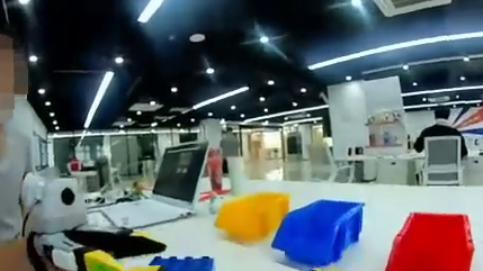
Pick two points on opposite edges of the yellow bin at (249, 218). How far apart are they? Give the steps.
Actual size: about 18.2 cm
Edge pixels: (217, 227), (289, 209)
Apparent size = sqrt((289 - 217)^2 + (227 - 209)^2) = 74 px
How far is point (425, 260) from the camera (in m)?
0.260
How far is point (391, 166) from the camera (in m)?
2.649
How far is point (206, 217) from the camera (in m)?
0.720
